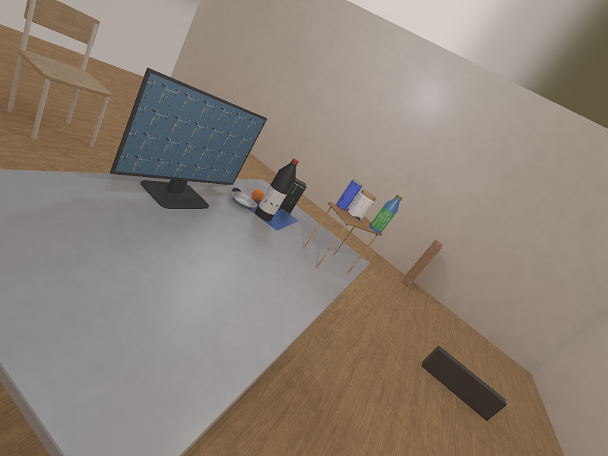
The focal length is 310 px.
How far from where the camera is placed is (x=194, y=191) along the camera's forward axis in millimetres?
1294

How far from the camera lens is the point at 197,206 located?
1.199 m

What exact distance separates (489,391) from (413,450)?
3.124ft

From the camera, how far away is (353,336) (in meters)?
2.264

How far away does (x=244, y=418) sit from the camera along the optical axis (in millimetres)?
1306

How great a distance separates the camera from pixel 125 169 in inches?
37.76

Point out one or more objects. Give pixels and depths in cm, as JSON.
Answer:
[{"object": "bowl", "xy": [243, 200], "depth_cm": 150.7}, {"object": "bottle", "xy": [385, 214], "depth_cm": 131.7}, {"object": "can", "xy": [349, 194], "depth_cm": 133.0}, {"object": "box", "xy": [292, 196], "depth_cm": 165.3}]

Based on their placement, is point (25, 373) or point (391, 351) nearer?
point (25, 373)

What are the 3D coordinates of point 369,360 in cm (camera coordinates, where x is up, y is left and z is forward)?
(-90.6, -44.9, 212.2)

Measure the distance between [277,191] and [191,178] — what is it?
1.221ft

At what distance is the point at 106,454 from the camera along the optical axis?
0.452 m

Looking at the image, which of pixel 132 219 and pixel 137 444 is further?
pixel 132 219

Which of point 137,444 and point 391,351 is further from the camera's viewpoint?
point 391,351

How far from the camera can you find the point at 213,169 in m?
1.242

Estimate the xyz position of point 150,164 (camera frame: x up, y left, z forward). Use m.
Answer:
(0.207, 0.503, 1.015)

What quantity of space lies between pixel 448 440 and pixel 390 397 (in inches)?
16.34

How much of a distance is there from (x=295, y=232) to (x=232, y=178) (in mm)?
396

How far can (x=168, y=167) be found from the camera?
1.076 meters
